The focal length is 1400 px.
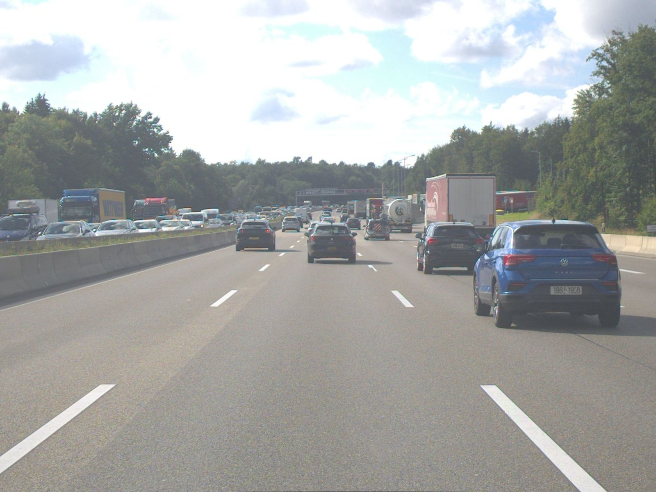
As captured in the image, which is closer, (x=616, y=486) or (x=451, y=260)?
(x=616, y=486)

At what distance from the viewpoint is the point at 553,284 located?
1822 cm

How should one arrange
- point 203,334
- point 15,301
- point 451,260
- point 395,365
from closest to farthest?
point 395,365 → point 203,334 → point 15,301 → point 451,260

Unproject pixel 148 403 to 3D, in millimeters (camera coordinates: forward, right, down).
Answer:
(11695, -1489, 1302)

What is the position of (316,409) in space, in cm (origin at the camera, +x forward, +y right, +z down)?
(1169, -10, 135)

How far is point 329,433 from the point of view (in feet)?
33.6

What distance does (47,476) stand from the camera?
8.49 metres

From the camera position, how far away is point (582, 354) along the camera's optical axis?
627 inches

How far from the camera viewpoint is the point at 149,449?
373 inches

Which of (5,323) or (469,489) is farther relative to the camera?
(5,323)

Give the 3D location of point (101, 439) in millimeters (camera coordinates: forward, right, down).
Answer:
(9867, -1590, 1344)

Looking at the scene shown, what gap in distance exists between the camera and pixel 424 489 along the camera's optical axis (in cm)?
813

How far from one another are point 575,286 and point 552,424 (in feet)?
25.8

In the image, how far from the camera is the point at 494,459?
9036mm

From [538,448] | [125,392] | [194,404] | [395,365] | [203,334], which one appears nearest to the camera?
[538,448]

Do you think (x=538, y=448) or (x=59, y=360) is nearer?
(x=538, y=448)

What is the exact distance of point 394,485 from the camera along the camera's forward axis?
8192 mm

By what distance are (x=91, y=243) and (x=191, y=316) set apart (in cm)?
1851

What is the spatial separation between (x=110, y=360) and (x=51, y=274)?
16196 millimetres

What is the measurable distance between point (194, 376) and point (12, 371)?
1966mm

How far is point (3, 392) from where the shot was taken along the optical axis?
1260 centimetres

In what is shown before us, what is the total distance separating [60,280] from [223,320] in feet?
36.6

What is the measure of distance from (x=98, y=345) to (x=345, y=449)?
831cm
